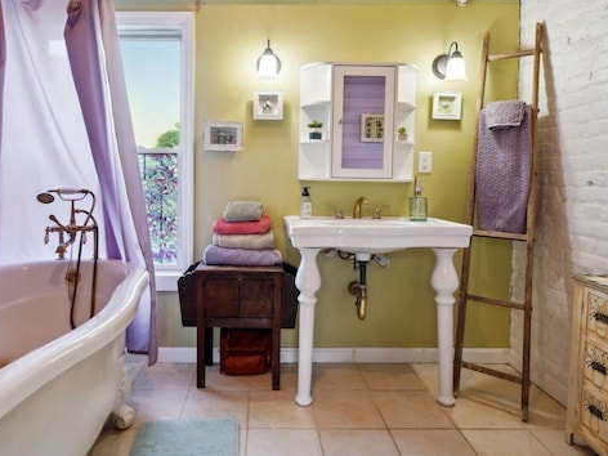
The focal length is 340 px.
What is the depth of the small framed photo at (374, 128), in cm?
201.2
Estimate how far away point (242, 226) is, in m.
1.92
